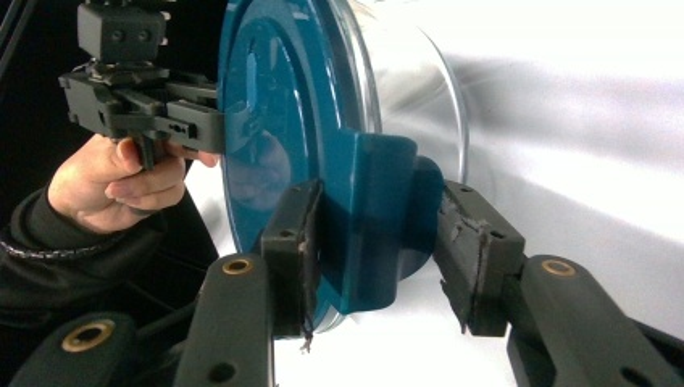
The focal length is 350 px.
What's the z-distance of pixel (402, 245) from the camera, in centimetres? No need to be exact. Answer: 10
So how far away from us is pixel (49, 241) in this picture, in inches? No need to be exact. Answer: 13
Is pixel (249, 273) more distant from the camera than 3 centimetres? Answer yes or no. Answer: Yes.
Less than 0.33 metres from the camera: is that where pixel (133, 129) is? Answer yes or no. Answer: Yes.
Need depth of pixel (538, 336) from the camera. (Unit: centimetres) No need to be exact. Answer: 6
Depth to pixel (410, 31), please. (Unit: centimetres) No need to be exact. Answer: 24
